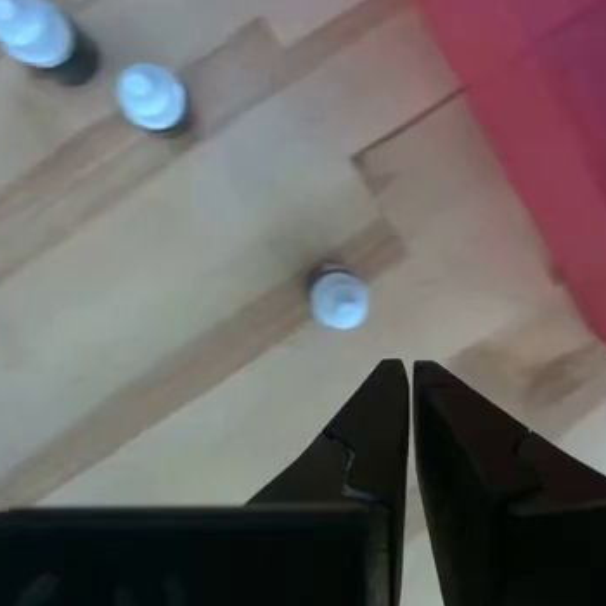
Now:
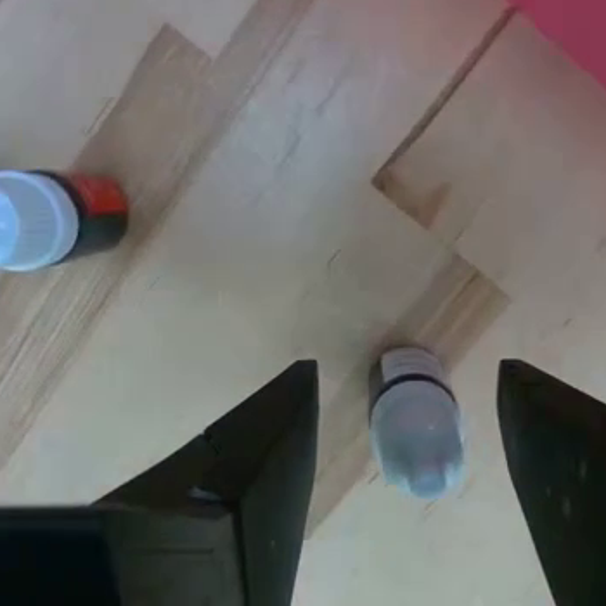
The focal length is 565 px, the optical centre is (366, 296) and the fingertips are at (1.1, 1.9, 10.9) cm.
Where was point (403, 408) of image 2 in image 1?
[334, 285]
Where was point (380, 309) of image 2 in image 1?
[329, 235]
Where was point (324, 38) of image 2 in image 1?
[350, 65]
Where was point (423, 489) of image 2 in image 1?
[338, 323]
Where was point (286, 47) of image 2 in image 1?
[327, 61]
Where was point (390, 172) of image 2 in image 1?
[363, 156]
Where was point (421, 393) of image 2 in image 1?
[347, 279]
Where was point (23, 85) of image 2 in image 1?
[160, 15]
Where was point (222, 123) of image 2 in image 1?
[273, 89]
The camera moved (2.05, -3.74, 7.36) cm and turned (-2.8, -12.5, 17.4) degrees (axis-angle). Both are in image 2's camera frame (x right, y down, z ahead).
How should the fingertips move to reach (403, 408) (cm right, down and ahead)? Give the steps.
Match in image 1: (334, 285)
Lens distortion: small
Corrected for the turn = (334, 285) rotated by (2.8, 12.5, -17.4) degrees = (450, 249)
Shift in y = 249 - 408 = -159 px
Pixels from centre = 249 - 296 = -47 px
Depth = (focal length * move down - pixels from centre * move ahead) / shift = (565 * (-3.74) - (-47) * 7.36) / (-159) = (-2113.1 - (-345.92)) / (-159) = -1767.18 / (-159) = 11.1 cm
Right of the camera = (x - centre x) * depth / focal length = (403 - 366) * 11.1 / 565 = 0.7 cm
Down from the camera = (y - centre y) * depth / focal length = (408 - 296) * 11.1 / 565 = 2.2 cm
Offset = (right, down, depth) - fingertips = (0.7, 2.2, 11.1) - (1.1, 1.9, 10.9) = (-0.4, 0.3, 0.2) cm
Would closing now pinch that exact spot? yes
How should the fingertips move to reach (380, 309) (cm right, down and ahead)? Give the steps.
Match in image 1: (329, 235)
Lens distortion: small
Corrected for the turn = (329, 235) rotated by (2.8, 12.5, -17.4) degrees = (430, 202)
Shift in y = 202 - 309 = -107 px
Pixels from centre = 202 - 296 = -94 px
Depth = (focal length * move down - pixels from centre * move ahead) / shift = (565 * (-3.74) - (-94) * 7.36) / (-107) = (-2113.1 - (-691.84)) / (-107) = -1421.26 / (-107) = 13.3 cm
Right of the camera = (x - centre x) * depth / focal length = (380 - 366) * 13.3 / 565 = 0.3 cm
Down from the camera = (y - centre y) * depth / focal length = (309 - 296) * 13.3 / 565 = 0.3 cm
Offset = (right, down, depth) - fingertips = (0.3, 0.3, 13.3) - (1.1, 1.9, 10.9) = (-0.8, -1.6, 2.4) cm
Would closing now pinch that exact spot? no
